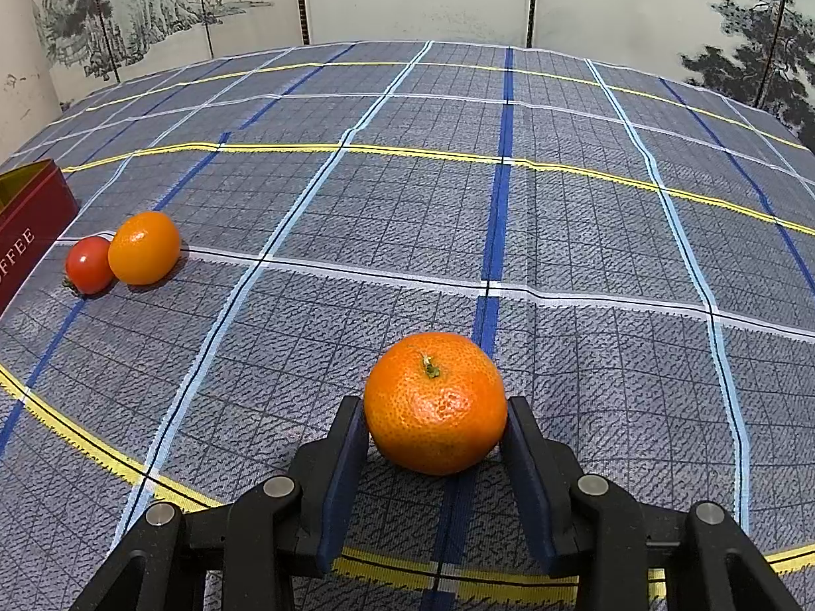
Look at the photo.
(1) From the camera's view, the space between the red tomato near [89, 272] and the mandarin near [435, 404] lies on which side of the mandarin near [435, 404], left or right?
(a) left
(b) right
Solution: (a)
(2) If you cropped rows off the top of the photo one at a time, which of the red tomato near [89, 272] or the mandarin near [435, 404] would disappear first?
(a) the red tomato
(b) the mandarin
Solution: (a)
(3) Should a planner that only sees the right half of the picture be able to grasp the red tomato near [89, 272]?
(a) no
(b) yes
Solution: (a)
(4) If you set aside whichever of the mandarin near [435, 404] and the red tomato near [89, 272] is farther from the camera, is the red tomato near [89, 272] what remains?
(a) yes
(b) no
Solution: (b)
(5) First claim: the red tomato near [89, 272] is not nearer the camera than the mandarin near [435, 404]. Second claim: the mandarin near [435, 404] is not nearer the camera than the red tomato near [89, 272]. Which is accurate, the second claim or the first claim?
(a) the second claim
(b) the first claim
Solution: (b)
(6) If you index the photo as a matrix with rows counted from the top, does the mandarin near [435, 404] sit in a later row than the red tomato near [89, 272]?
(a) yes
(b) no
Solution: (a)
